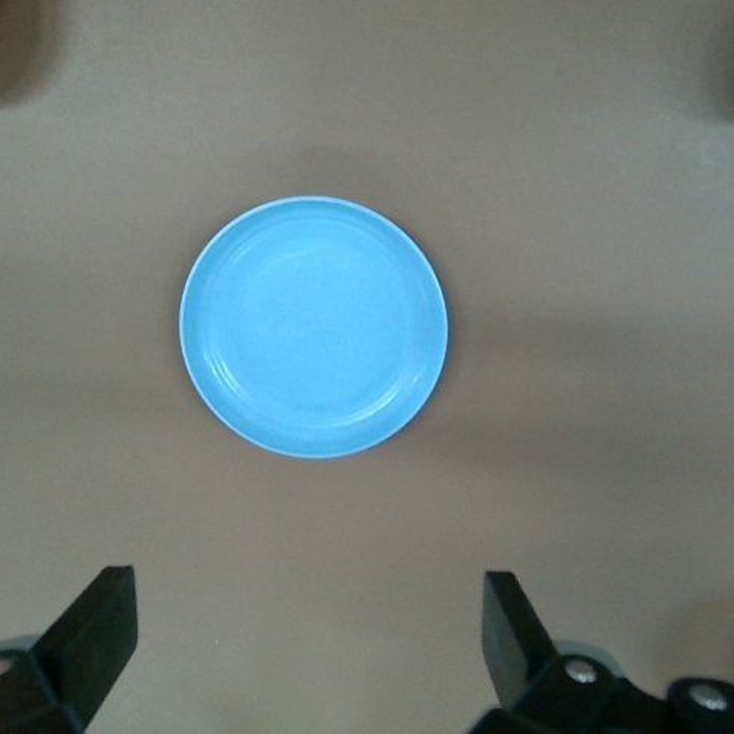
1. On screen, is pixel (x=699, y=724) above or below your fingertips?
below
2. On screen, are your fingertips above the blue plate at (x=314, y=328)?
no
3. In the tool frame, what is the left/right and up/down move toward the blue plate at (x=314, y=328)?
left: 0.017 meters, up: 0.057 meters
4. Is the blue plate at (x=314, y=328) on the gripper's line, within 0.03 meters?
no
